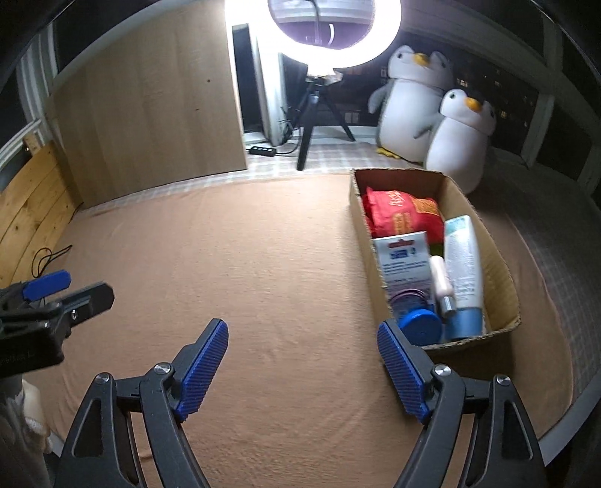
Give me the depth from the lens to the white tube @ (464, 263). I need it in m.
0.204 m
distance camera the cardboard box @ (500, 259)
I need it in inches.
8.3 in
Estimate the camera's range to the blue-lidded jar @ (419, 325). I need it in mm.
198 mm
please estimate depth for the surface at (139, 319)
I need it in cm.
26.1 cm
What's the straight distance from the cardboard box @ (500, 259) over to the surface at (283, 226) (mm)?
310 mm
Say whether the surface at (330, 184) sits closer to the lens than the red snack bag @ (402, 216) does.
No
